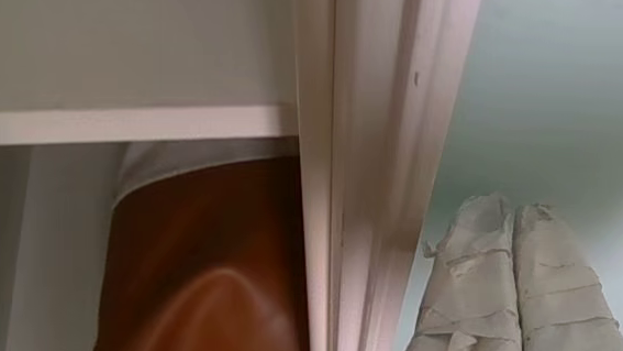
point (69, 181) range from camera (cm)	73
point-to-point distance point (23, 253)–point (141, 37) (cm)	43
point-to-point distance point (69, 181)–point (22, 285) (cm)	12
closer: point (211, 72) or point (23, 253)	point (211, 72)
camera-to-point (141, 37) distance (cm)	27
3D distance between point (100, 52) and point (132, 85) (cm)	2
